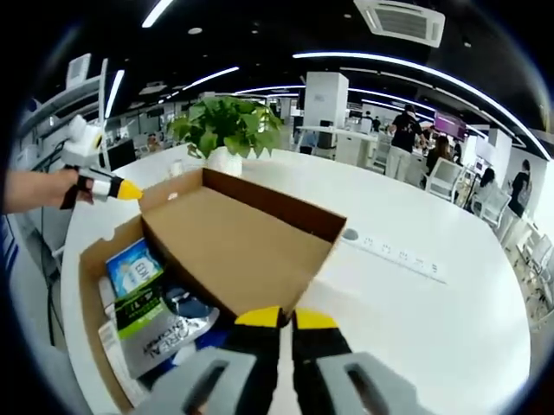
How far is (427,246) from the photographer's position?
0.342 meters

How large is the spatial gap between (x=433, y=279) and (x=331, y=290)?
0.224 metres

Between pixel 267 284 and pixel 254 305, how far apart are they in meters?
0.025

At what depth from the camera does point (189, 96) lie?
4.628m

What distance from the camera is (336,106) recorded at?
13.505 ft

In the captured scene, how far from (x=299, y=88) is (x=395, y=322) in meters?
6.512

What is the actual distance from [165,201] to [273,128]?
395 millimetres

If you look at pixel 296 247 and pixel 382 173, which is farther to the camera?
pixel 382 173

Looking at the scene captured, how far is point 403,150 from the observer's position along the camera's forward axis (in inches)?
77.99

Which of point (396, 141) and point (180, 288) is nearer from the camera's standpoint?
point (180, 288)

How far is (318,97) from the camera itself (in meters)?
4.186

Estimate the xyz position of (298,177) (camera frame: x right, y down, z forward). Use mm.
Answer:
(47, -162, 647)

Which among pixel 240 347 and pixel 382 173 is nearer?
pixel 240 347

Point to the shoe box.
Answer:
(91, 268)

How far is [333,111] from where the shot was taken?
13.821ft

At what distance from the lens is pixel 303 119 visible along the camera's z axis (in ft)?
15.544

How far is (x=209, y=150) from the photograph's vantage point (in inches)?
16.45

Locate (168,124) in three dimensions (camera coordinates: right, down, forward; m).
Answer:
(-0.376, -0.314, 0.433)
